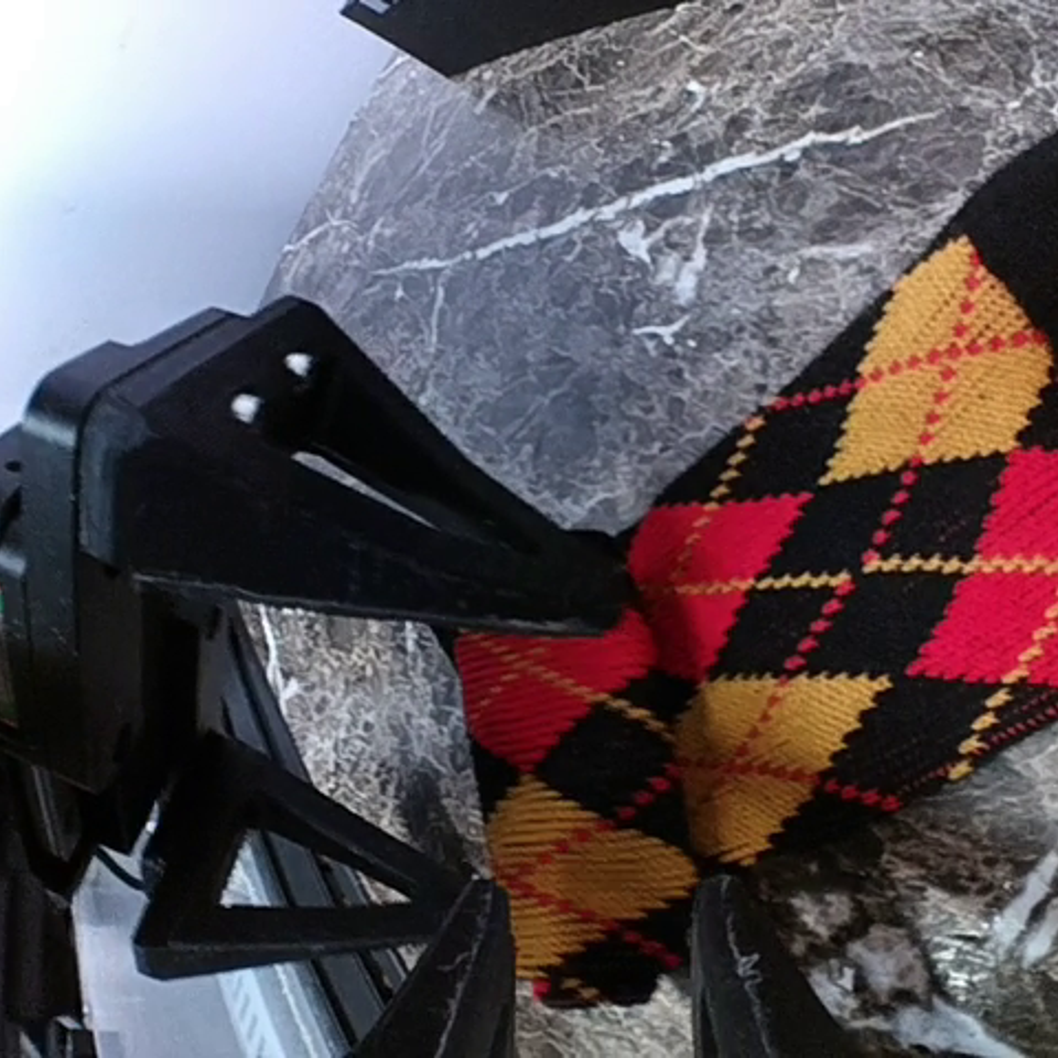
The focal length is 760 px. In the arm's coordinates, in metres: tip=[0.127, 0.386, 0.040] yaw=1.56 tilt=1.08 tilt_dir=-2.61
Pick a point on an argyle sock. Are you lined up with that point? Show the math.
Argyle sock: at (1010, 474)
Spot straight below the gripper: (749, 895)
Error right in the picture ≈ 0.055 m
Error up in the picture ≈ 0.057 m
Picture right, in the arm's axes = (cos(yaw), sin(yaw)) = (cos(1.56), sin(1.56)) = (0.011, 1.000)
Picture up, in the arm's axes = (-sin(yaw), cos(yaw)) = (-1.000, 0.011)
Move = error right × picture right + error up × picture up = 0.055 × (0.011, 1.000) + 0.057 × (-1.000, 0.011) = (-0.056, 0.056) m
Goal = tip + move = (0.127, 0.386) + (-0.056, 0.056) = (0.071, 0.442) m
Distance to move = √((-0.056)² + 0.056²) = 0.079 m
Lined up (within 0.02 m)? 0.079 ≥ 0.02, so no
